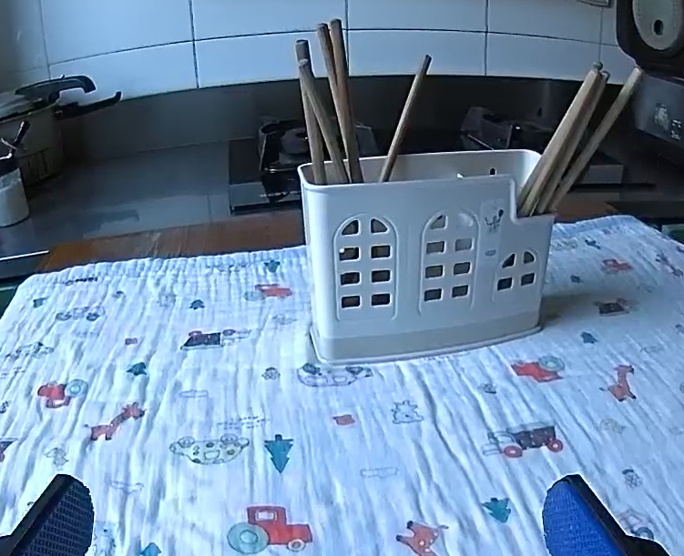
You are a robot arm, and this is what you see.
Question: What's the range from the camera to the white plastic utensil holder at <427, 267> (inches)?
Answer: 15.9 in, roughly.

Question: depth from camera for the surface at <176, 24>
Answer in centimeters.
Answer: That's 106.6 cm.

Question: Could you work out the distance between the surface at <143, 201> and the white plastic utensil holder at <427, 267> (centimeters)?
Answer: approx 58.2 cm

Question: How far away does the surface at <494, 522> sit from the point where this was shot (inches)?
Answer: Close to 11.1 in.

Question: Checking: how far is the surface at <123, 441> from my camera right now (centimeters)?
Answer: I'd estimate 34.6 cm.

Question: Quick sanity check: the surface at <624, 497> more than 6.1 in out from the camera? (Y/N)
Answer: Y

